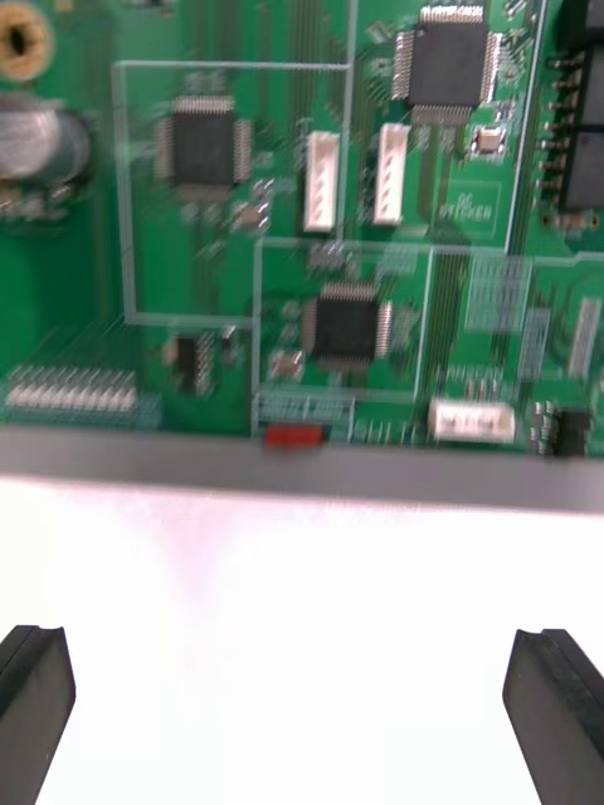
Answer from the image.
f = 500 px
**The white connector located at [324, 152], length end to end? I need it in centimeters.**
1.3 centimeters.

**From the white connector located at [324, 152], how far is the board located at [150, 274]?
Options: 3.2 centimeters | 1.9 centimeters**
3.2 centimeters

